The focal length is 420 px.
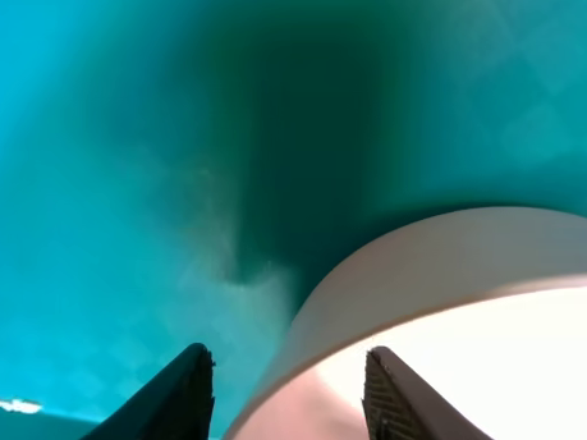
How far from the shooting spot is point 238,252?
111 mm

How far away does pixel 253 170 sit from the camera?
10.1 centimetres

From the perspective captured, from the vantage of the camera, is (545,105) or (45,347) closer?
(545,105)

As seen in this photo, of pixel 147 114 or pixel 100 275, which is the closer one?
pixel 147 114

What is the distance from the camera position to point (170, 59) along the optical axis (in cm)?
9.2

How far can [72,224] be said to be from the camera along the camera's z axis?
113mm

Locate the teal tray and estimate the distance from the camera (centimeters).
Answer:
(73,140), 10.3 centimeters

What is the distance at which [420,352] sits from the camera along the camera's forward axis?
112 mm

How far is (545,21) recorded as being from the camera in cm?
8.2

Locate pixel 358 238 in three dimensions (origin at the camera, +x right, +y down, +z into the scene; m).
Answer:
(0.016, 0.005, 0.105)

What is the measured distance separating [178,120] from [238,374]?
7.8 cm

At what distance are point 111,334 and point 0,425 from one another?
67mm

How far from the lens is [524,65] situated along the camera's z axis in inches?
3.37

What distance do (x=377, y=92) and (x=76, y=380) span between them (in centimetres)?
13.2

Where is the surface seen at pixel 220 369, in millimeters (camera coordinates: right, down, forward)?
(-23, 46, 129)

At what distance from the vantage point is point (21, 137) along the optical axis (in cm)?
10.4

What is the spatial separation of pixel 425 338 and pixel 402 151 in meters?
0.05

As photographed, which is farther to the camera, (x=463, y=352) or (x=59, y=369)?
(x=59, y=369)
